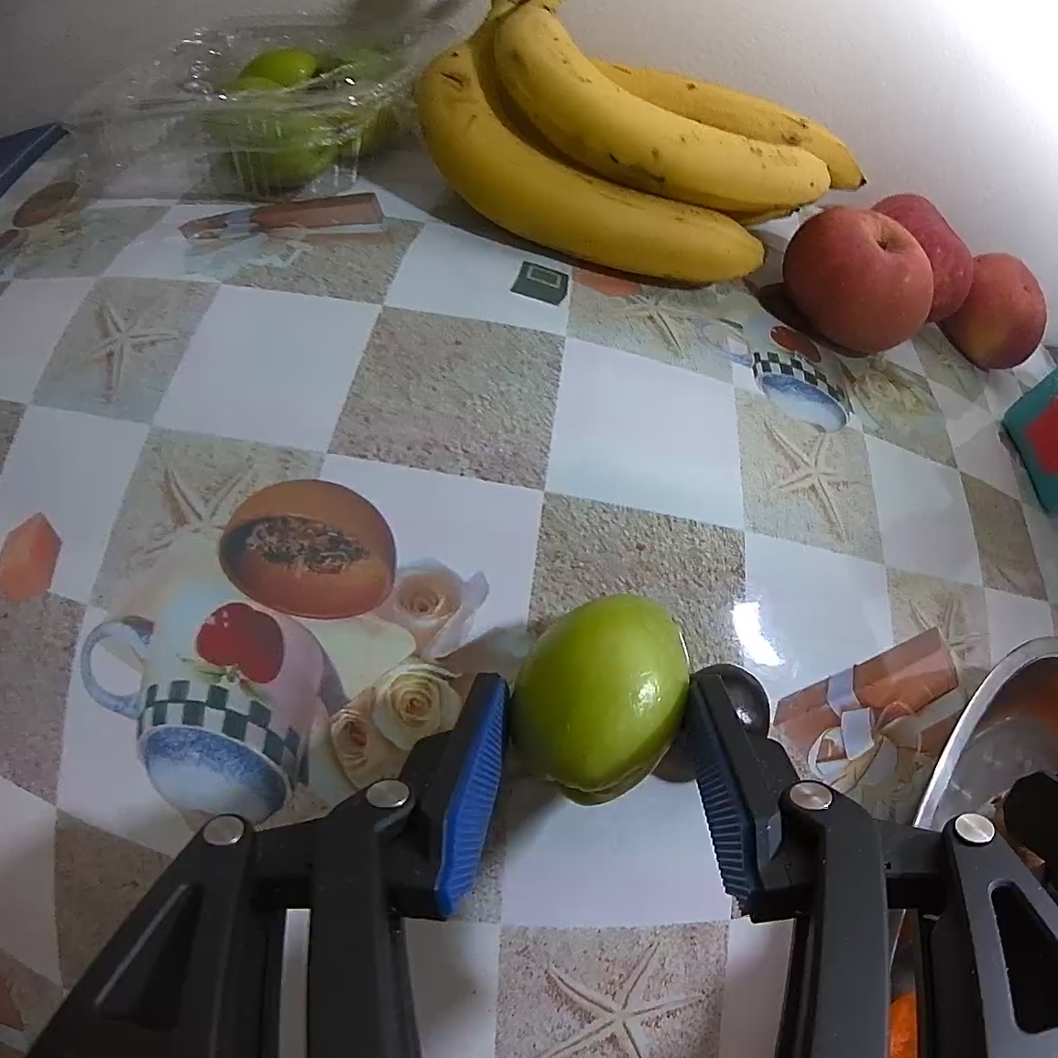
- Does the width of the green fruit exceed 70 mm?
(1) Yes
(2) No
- 2
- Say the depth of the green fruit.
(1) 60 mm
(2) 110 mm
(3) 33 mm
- 2
